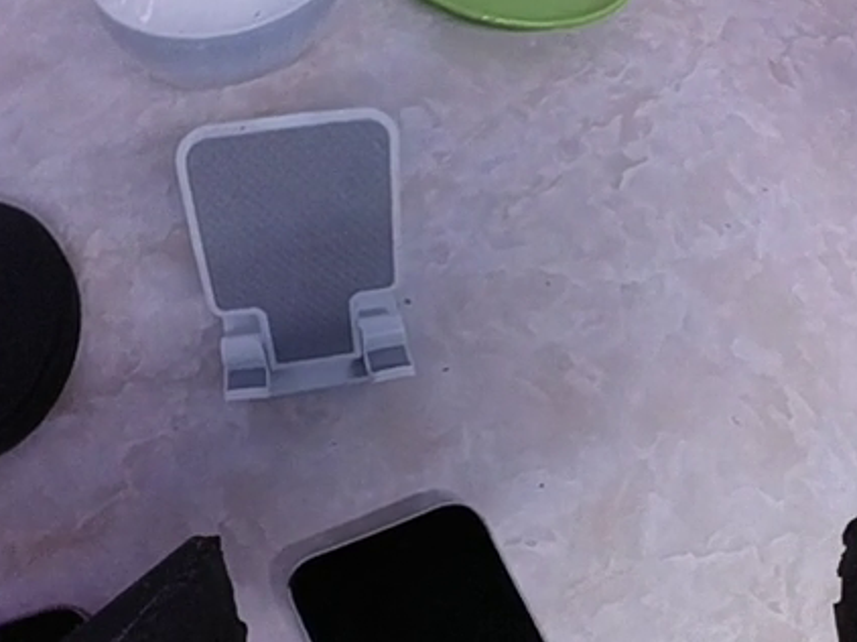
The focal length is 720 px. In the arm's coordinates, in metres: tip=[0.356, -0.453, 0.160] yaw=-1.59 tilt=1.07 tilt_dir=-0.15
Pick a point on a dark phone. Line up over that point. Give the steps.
Dark phone: pixel (415, 616)
Spot straight below the gripper: (444, 623)
Error right in the image ≈ -0.009 m
Error up in the image ≈ 0.002 m
Image right, in the arm's axes = (cos(yaw), sin(yaw)) = (cos(-1.59), sin(-1.59)) = (-0.019, -1.000)
Image up, in the arm's axes = (-sin(yaw), cos(yaw)) = (1.000, -0.019)
Move = error right × image right + error up × image up = -0.009 × (-0.019, -1.000) + 0.002 × (1.000, -0.019) = (0.002, 0.009) m
Goal = tip + move = (0.356, -0.453) + (0.002, 0.009) = (0.358, -0.444) m
Distance to move = √(0.002² + 0.009²) = 0.009 m
Lined up before the move (within 0.02 m)? 0.009 < 0.02, so yes
